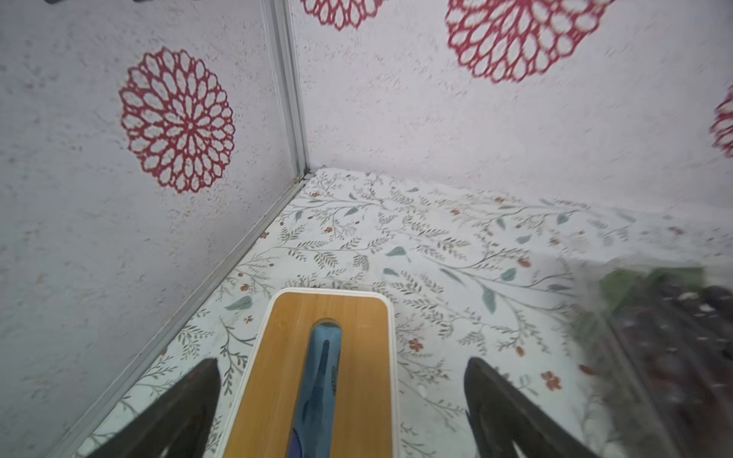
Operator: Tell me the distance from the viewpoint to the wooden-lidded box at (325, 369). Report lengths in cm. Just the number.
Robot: 20.6
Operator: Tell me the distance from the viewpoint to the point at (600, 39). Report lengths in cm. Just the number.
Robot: 34.3
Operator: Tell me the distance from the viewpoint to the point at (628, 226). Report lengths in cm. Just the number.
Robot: 38.1
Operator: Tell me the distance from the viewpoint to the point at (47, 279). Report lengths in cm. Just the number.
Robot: 24.8
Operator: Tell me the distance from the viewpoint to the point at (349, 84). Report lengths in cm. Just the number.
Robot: 48.6
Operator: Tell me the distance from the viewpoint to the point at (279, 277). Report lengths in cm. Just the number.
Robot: 35.1
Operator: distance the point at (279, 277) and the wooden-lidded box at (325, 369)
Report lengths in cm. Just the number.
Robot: 16.9
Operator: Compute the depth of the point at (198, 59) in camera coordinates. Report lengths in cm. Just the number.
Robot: 35.3
